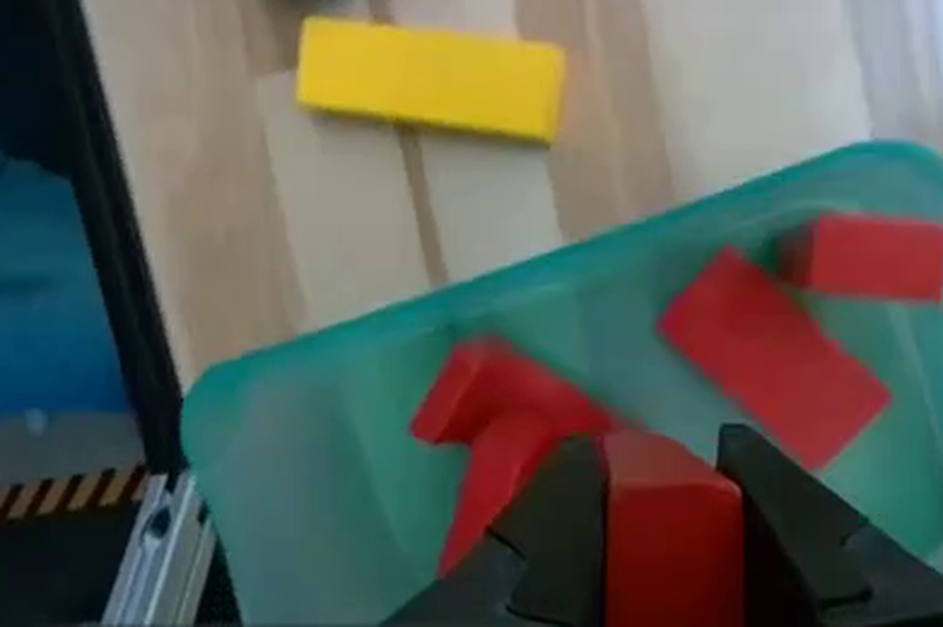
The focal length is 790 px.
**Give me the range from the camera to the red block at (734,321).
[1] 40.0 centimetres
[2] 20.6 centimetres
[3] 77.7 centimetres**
2

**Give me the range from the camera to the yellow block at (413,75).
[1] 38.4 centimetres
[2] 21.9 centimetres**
2

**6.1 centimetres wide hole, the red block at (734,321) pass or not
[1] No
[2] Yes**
2

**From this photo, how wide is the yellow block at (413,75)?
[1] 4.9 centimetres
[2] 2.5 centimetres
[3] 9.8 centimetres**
2

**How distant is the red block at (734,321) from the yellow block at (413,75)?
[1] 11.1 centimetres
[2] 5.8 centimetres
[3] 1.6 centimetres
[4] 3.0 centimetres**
1

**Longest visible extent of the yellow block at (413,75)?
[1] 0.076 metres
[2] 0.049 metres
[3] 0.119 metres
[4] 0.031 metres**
1

